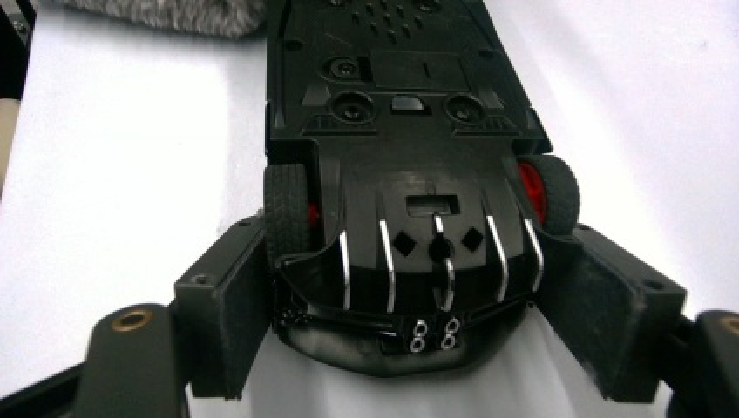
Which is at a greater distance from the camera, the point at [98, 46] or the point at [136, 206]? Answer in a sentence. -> Of the point at [98, 46] and the point at [136, 206], the one farther from the camera is the point at [98, 46].
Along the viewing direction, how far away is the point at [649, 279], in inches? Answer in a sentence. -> From where the picture was taken, the point at [649, 279] is about 2.4in away.
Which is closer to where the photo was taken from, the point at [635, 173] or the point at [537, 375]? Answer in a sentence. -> Of the point at [635, 173] and the point at [537, 375], the shallower in depth is the point at [537, 375].
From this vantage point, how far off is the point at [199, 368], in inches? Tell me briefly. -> The camera is separated from the point at [199, 368] by 2.4in.
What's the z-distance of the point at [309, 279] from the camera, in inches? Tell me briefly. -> The point at [309, 279] lies at roughly 2.7in from the camera.
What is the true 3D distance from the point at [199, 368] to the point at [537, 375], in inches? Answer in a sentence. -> Going straight from the point at [199, 368] to the point at [537, 375] covers 3.2in.
